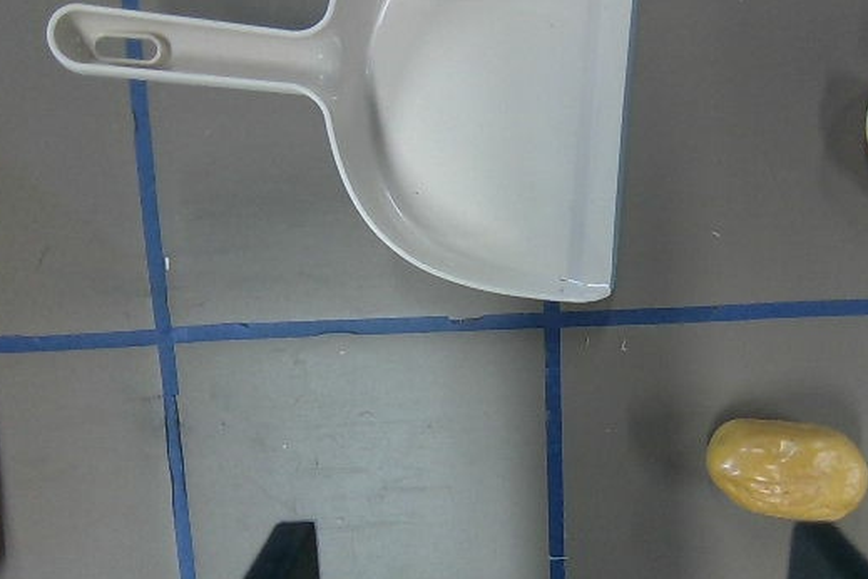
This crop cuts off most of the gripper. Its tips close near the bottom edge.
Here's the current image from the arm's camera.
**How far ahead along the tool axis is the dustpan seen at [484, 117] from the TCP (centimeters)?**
Approx. 32.5cm.

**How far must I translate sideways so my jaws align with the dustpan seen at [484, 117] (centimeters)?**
Left: 2.6cm.

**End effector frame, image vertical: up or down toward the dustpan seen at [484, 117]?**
Up.

